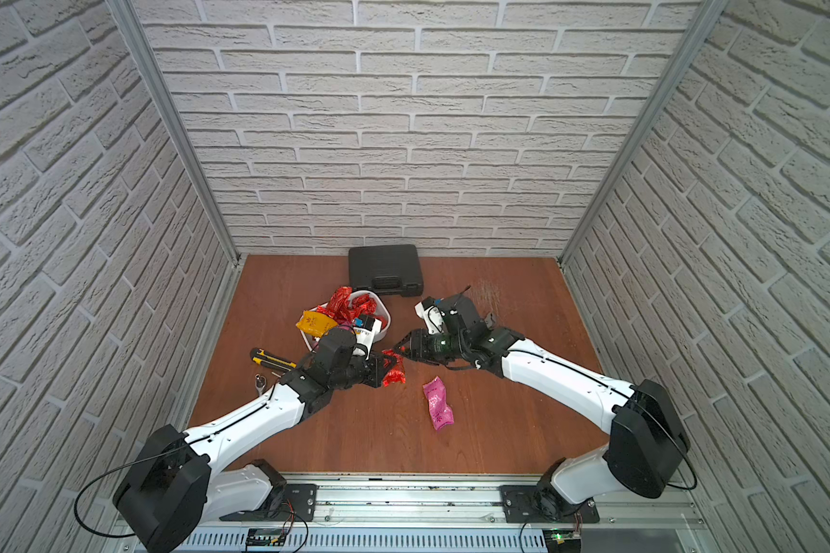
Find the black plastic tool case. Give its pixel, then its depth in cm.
(376, 269), 117.7 cm
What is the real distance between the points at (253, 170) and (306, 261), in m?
0.344
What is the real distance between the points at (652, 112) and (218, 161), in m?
1.142
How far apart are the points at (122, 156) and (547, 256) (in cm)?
126.8
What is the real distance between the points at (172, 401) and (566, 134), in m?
1.272
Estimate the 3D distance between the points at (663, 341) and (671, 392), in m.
0.118
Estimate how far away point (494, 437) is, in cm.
85.3
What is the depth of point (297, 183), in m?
1.046
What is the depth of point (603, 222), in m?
1.071
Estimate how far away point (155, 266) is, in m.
0.839
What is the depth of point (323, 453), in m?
0.826
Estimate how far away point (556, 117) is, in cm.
89.2
